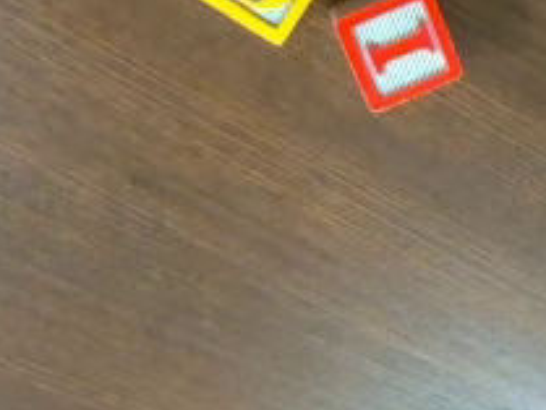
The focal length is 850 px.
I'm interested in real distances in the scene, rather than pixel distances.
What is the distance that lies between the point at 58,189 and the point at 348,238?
0.097 meters

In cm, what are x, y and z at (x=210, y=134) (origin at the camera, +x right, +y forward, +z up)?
(-1.9, 28.2, 2.3)

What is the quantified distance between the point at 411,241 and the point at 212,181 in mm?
71

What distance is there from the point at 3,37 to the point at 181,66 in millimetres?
54

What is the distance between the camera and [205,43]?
271 millimetres

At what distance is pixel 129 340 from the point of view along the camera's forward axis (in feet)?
1.010

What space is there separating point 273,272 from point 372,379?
56 millimetres

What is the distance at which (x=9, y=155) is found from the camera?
0.938 feet

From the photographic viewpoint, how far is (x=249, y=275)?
299 mm

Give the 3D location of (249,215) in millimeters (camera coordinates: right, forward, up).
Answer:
(-7, 291, -3)

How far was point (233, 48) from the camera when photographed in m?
0.272

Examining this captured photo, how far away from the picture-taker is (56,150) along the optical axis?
0.934 ft

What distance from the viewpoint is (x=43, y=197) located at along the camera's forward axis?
29.1 centimetres

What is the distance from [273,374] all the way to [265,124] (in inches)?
3.66

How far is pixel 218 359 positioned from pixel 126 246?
0.052m

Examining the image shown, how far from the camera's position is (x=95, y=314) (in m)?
0.305

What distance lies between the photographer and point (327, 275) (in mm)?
298

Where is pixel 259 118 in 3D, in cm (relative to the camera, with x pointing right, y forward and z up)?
(-0.3, 27.9, 2.8)
